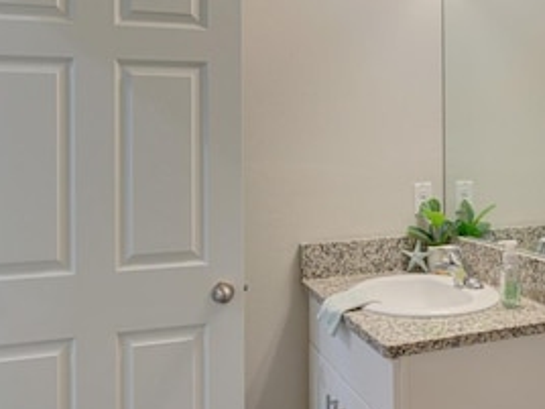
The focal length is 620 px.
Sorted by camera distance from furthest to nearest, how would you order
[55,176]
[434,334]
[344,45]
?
[344,45] → [55,176] → [434,334]

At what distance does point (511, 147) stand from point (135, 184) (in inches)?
45.0

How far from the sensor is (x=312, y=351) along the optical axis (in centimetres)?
224

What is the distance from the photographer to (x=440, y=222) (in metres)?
2.23

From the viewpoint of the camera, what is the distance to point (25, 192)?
1.81 metres

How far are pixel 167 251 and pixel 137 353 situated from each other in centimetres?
28

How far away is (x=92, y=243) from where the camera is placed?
184 cm

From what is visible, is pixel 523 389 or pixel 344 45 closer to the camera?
pixel 523 389

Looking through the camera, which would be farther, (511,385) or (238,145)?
(238,145)

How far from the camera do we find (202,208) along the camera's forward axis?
1.89 meters

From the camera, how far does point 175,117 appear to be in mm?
1839

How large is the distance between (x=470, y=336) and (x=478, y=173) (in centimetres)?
77

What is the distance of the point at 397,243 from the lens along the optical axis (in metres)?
2.30

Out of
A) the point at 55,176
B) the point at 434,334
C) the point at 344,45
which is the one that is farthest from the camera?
the point at 344,45

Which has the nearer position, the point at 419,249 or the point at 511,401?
the point at 511,401

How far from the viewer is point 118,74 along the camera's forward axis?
1807 mm

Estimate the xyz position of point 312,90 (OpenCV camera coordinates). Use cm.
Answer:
(15, -41, 223)

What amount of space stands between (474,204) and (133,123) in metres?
1.17

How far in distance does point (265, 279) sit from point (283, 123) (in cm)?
55

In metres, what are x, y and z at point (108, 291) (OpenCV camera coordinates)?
(-0.42, 0.22, 1.86)

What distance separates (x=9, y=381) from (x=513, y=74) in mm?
1652

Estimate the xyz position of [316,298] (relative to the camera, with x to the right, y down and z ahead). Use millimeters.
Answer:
(155, 299, 2097)

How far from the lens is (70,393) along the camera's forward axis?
1.89m
